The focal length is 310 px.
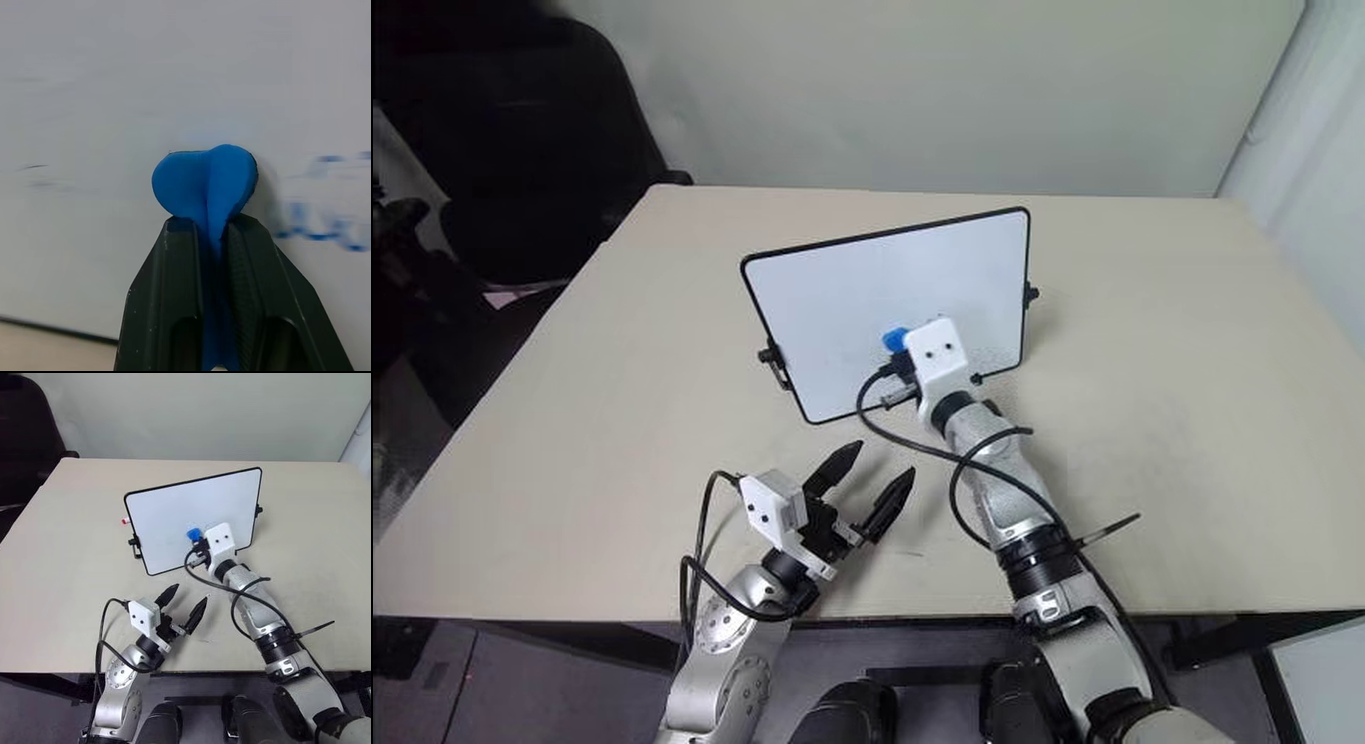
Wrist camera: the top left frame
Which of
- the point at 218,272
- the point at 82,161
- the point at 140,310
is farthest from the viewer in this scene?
the point at 82,161

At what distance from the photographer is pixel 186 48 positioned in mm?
94

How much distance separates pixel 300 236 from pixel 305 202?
0.01m

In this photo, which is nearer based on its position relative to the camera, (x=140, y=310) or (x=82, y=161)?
(x=140, y=310)

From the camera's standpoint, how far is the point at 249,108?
0.323 ft

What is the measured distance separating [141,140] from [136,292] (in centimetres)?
5.6

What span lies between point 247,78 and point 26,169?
8.8 centimetres

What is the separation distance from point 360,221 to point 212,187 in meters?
0.05

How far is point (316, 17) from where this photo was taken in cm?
8.6

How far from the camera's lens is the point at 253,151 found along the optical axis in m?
0.10

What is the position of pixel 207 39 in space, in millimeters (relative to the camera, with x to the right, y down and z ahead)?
(6, -44, 93)

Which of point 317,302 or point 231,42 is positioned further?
point 231,42

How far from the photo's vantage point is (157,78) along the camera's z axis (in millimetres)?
99

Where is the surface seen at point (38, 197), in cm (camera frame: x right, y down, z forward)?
(-5.9, 0.5, 12.3)

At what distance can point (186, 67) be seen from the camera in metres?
0.10

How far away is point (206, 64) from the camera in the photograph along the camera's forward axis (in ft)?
0.31

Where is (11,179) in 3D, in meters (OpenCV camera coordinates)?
(-0.070, -0.003, 0.121)

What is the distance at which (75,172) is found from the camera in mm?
115

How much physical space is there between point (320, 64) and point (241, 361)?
81mm

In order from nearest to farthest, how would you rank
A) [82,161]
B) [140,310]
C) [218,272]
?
1. [140,310]
2. [218,272]
3. [82,161]

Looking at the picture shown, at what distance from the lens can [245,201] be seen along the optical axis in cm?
9.0

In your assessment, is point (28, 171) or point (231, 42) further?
point (28, 171)
